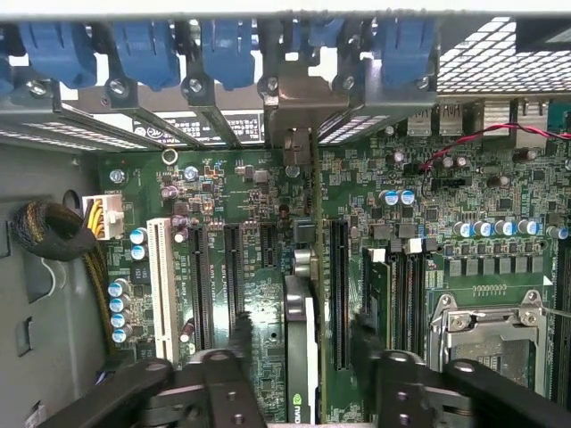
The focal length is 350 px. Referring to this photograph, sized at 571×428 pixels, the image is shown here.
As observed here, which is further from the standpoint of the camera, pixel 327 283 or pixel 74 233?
pixel 327 283

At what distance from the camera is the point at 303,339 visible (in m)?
0.138

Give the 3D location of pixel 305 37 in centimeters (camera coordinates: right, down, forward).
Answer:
(0.5, -4.5, 8.8)

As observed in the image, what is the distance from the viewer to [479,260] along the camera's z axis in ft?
0.693

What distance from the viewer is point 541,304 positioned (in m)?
0.218

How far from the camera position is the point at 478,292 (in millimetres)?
216

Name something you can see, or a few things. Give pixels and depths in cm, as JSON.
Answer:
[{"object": "gpu", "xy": [300, 358], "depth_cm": 13.9}, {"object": "green motherboard", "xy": [250, 242], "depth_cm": 20.6}]

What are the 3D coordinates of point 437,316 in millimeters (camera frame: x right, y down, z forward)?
(94, 60, 215)

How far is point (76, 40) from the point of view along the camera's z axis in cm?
7.9

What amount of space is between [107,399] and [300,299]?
0.076 metres

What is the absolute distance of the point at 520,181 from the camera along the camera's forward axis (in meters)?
0.211

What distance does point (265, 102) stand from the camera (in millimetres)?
97

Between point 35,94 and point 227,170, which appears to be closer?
point 35,94

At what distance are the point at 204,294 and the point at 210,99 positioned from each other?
138 mm

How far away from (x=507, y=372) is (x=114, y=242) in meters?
0.254

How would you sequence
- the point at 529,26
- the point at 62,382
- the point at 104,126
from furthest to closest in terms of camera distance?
1. the point at 62,382
2. the point at 104,126
3. the point at 529,26

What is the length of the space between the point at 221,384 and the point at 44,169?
134 millimetres

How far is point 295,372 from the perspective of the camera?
13.9 centimetres
